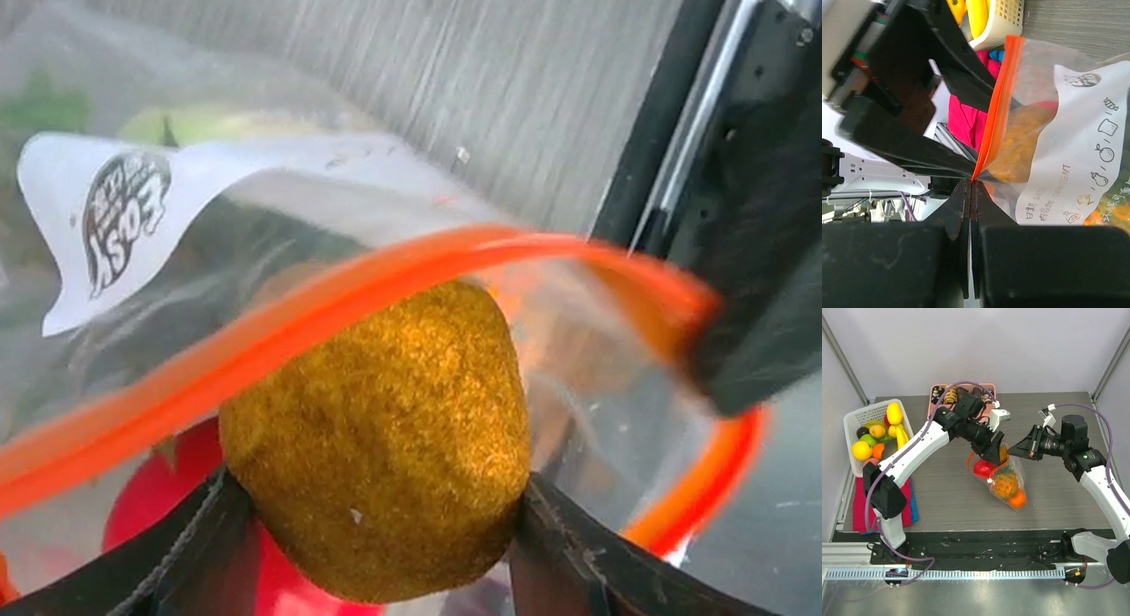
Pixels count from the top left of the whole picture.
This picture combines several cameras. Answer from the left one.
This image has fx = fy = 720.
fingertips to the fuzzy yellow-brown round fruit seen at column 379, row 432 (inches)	1.4
